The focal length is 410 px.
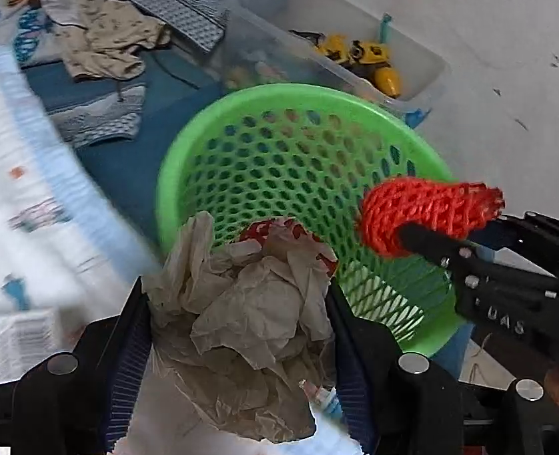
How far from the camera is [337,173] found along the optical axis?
45.1 centimetres

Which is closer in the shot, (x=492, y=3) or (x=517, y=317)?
(x=517, y=317)

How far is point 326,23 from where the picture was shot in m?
0.904

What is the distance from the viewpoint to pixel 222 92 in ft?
2.929

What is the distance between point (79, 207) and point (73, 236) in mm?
27

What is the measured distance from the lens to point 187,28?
2.895ft

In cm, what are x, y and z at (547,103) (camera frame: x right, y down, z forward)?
(58.5, -24.1, 71.5)

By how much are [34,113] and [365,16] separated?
781 millimetres

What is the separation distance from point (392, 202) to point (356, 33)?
30.11 inches

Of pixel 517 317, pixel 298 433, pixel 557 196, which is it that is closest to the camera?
pixel 298 433

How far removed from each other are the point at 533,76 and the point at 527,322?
0.784 metres

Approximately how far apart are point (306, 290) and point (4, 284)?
0.226m

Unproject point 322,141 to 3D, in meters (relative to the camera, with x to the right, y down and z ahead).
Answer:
(0.046, -0.088, 0.421)

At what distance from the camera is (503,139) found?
0.821 m

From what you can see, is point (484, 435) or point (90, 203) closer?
point (484, 435)

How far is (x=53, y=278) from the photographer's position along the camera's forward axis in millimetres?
246

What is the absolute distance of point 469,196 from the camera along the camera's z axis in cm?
23.1

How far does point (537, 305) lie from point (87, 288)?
0.261 meters

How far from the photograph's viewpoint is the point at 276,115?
38.2cm

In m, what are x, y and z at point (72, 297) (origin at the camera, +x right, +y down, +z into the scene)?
(-0.134, 0.049, 0.244)

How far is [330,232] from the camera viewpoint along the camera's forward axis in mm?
512

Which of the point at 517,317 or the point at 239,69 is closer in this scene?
the point at 517,317

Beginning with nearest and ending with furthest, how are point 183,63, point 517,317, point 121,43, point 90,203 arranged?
point 517,317
point 90,203
point 121,43
point 183,63
